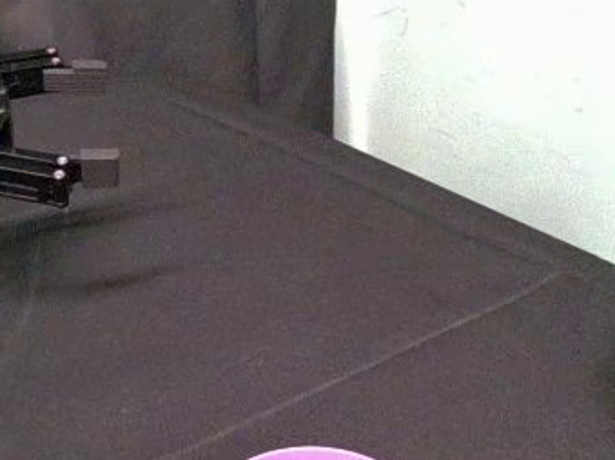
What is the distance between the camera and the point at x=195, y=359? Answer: The depth is 13.9 in.
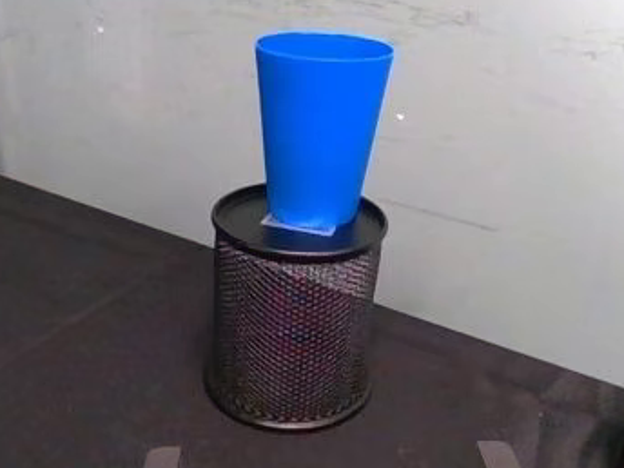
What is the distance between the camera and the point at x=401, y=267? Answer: The depth is 29.7 in.
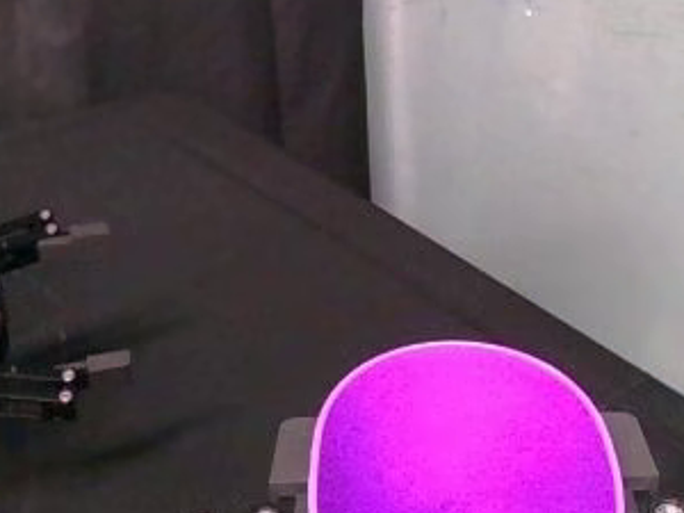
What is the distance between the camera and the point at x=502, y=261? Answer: The depth is 41.6 in.
